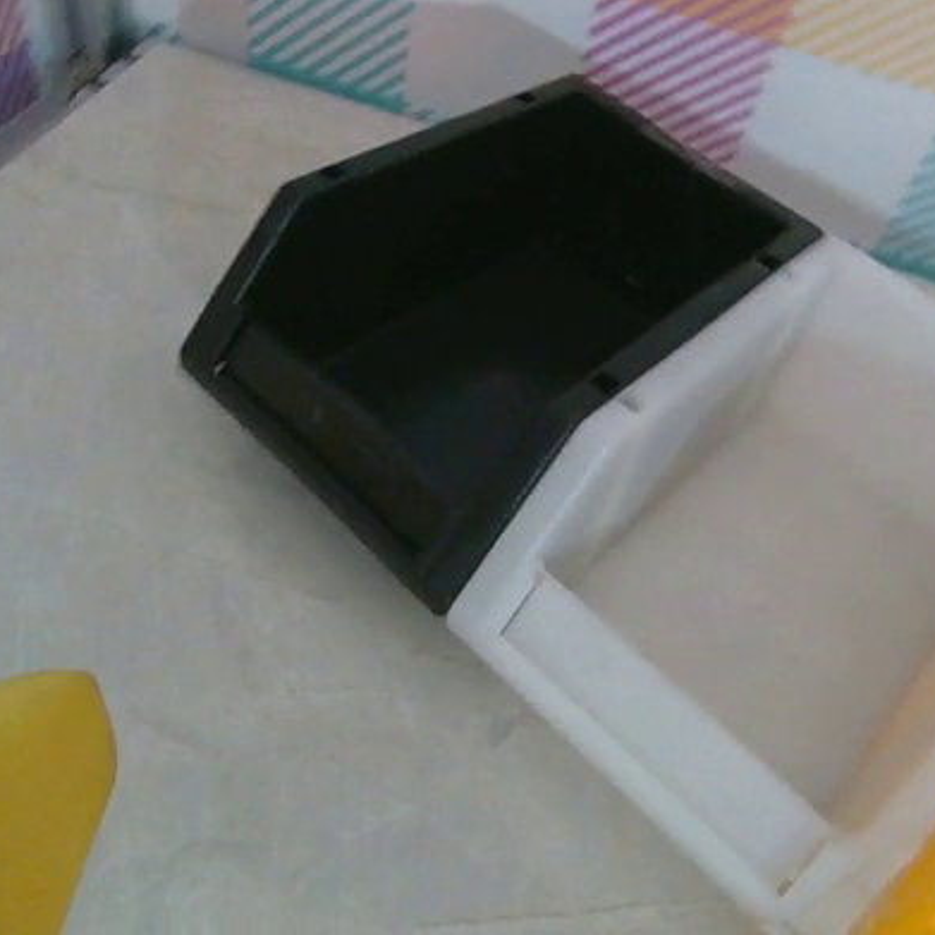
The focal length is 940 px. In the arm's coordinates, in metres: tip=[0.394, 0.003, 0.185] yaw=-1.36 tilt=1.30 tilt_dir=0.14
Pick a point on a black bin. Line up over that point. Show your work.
Black bin: pixel (436, 300)
Where the gripper would land: below the picture
Error right in the picture ≈ -0.019 m
Error up in the picture ≈ 0.252 m
Picture right, in the arm's axes = (cos(yaw), sin(yaw)) = (cos(-1.36), sin(-1.36)) = (0.209, -0.978)
Picture up, in the arm's axes = (-sin(yaw), cos(yaw)) = (0.978, 0.209)
Move = error right × picture right + error up × picture up = -0.019 × (0.209, -0.978) + 0.252 × (0.978, 0.209) = (0.242, 0.071) m
Goal = tip + move = (0.394, 0.003) + (0.242, 0.071) = (0.636, 0.074) m
Length of the move = √(0.242² + 0.071²) = 0.252 m
Lined up before moving (within 0.02 m)? 0.252 ≥ 0.02, so no
